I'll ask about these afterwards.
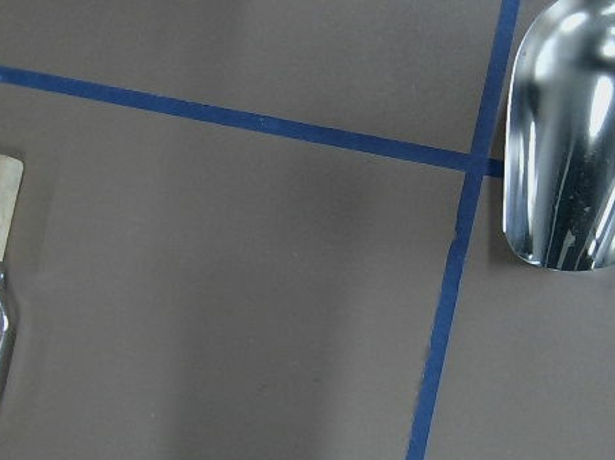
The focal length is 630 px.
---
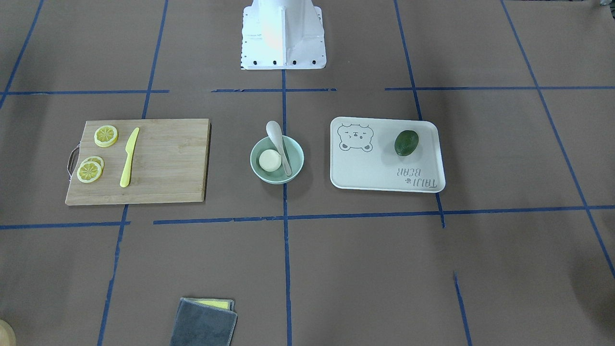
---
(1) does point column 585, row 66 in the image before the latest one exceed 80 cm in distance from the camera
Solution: no
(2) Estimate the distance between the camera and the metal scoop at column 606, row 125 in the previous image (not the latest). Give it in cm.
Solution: 31.9 cm
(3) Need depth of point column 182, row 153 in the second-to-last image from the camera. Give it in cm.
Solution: 37.6 cm
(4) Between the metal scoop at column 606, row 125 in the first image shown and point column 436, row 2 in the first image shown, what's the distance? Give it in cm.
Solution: 12.0 cm
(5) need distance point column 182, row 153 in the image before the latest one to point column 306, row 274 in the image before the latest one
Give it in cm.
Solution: 10.2 cm
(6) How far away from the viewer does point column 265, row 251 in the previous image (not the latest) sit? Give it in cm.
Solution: 36.5 cm
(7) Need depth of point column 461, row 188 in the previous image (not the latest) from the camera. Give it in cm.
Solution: 35.5 cm
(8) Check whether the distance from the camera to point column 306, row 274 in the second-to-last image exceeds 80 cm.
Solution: no
